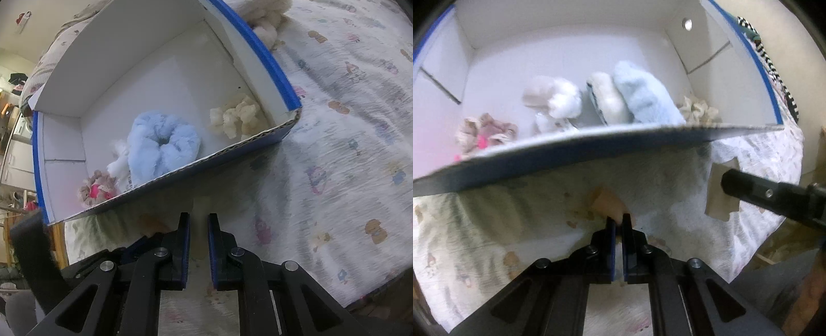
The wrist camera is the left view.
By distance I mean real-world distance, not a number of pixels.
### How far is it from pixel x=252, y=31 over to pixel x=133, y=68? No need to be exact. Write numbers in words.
Twenty-five centimetres

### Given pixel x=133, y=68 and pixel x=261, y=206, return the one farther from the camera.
Pixel x=133, y=68

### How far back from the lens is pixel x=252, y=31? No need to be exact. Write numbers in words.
Seven centimetres

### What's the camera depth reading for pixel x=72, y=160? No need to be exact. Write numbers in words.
Twenty-six centimetres

